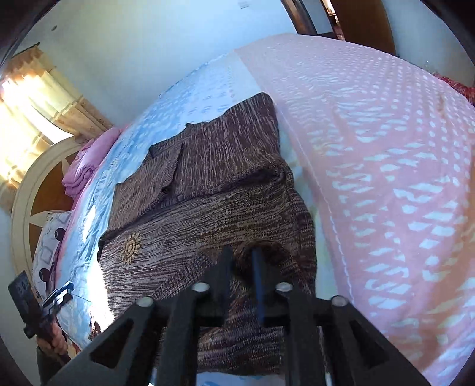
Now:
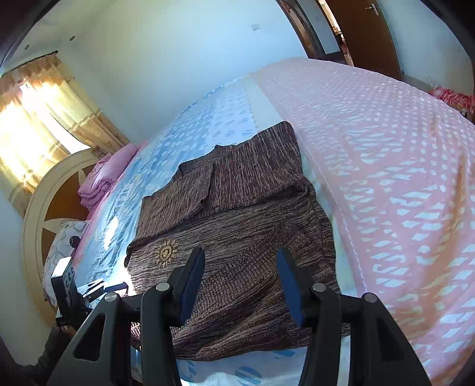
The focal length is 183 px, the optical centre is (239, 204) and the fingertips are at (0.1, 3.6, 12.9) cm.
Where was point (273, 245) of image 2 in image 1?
[237, 246]
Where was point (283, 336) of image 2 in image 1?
[246, 362]
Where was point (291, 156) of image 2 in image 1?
[267, 132]
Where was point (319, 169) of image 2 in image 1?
[301, 147]
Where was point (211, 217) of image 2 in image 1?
[174, 207]
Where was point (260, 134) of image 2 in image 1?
[234, 108]
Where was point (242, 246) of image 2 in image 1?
[203, 245]
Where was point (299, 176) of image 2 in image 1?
[273, 157]
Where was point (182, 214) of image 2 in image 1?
[145, 203]
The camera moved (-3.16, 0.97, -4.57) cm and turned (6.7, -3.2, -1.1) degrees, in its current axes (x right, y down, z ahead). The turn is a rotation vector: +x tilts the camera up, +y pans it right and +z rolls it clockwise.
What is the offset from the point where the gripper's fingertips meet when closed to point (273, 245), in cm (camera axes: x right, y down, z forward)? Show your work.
In image 1: (237, 246)
Lens distortion: small
Without the rotation = (237, 246) rotated by (-6.7, 3.2, 1.1) degrees = (246, 269)
Parallax in x = 246 - 273 = -27 px
Pixels from centre = 246 - 239 = 7 px
Depth = (focal length × move right - pixels from centre × move ahead) / parallax = (183 × (-3.16) - 7 × (-4.57)) / (-27) = (-578.28 - (-31.99)) / (-27) = -546.29 / (-27) = 20.2 cm
Right of the camera ≈ 3.9 cm
Down from the camera ≈ 4.7 cm
From the fingertips = (right, down, depth) - fingertips = (3.9, 4.7, 20.2) - (0.1, 3.6, 12.9) = (3.8, 1.1, 7.3) cm
Would the fingertips close on that exact spot? no
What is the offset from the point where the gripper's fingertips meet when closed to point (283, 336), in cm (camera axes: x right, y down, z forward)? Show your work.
In image 1: (246, 362)
Lens distortion: too large to triangulate
Depth by eye ≈ 12.3 cm
Right of the camera ≈ 3.8 cm
Down from the camera ≈ 11.3 cm
From the fingertips = (right, down, depth) - fingertips = (3.8, 11.3, 12.3) - (0.1, 3.6, 12.9) = (3.7, 7.7, -0.6) cm
Would the fingertips close on that exact spot? no
